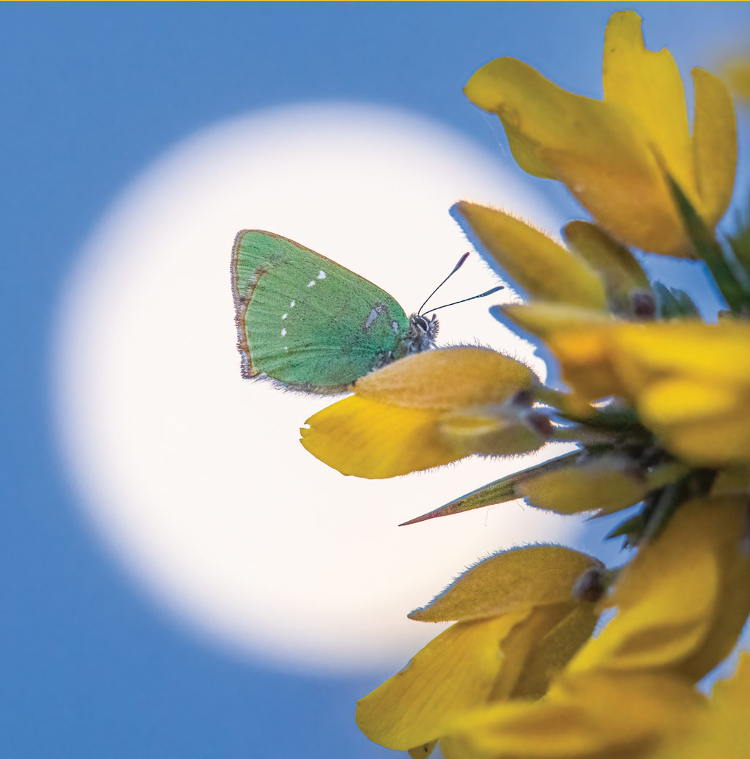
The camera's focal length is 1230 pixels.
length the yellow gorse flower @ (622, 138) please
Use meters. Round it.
0.02
